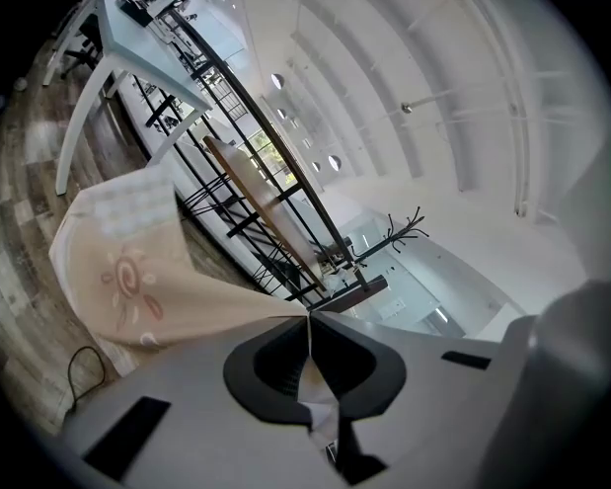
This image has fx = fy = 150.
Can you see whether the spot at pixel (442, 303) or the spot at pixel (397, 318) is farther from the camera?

the spot at pixel (397, 318)

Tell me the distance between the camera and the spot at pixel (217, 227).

1.33 m

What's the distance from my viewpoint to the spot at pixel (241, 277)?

1.41 m

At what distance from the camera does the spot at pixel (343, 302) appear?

1.93 m

